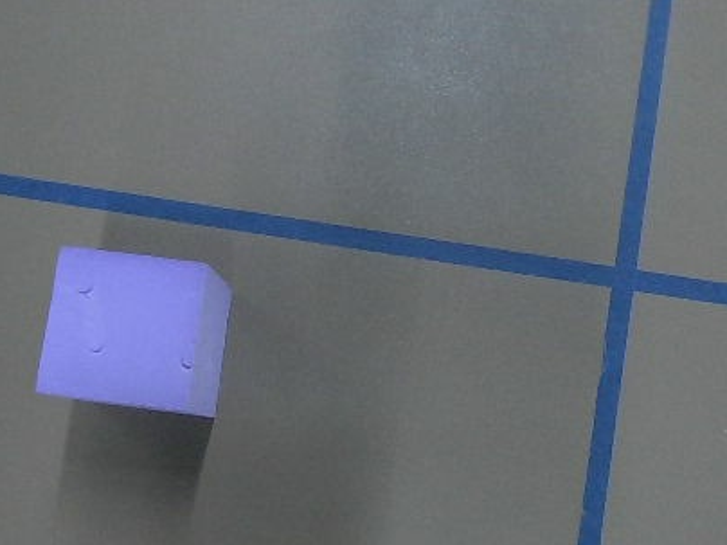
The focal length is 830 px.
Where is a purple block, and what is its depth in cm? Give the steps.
Position in the image: (135, 324)
Endpoints: (49, 318), (224, 342)
Apparent size = √((224 - 49)² + (342 - 318)²) = 177 px
Actual size ≈ 7.5 cm
Depth = focal length · actual size / apparent size = 830 · 7.5 / 177 = 35.2 cm
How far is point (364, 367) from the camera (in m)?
0.39
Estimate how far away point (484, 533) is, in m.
0.38
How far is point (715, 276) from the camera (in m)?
0.39
